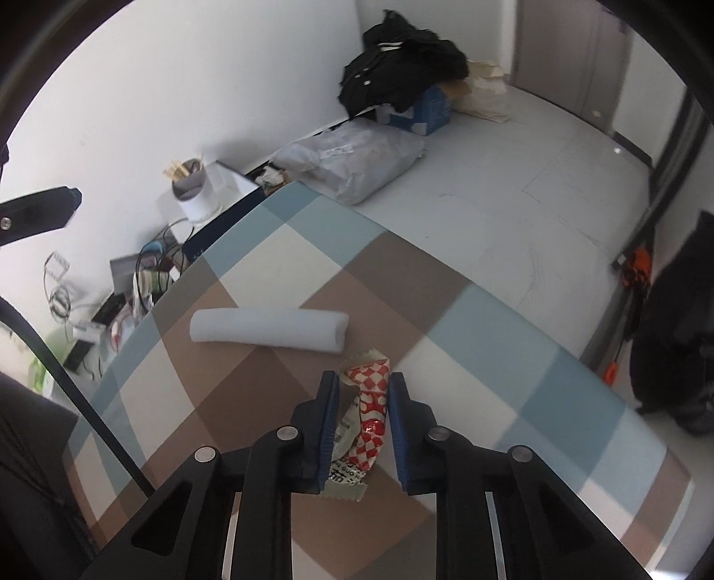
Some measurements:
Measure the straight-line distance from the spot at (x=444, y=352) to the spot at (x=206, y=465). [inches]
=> 4.5 in
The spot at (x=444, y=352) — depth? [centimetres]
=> 13.2 cm
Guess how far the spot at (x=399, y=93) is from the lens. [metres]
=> 0.686 m
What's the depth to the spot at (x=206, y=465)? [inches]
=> 2.3 in
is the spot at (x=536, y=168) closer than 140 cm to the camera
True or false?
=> true
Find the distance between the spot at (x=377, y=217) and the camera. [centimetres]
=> 76.4 cm
